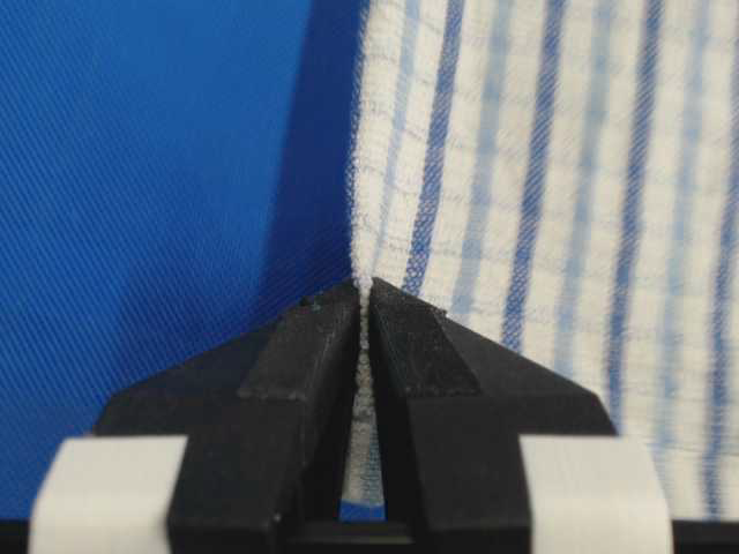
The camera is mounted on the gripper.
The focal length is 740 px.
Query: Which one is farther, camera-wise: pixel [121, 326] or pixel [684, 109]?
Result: pixel [684, 109]
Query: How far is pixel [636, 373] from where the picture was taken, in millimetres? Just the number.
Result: 187
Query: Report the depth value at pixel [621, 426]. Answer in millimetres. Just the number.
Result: 185
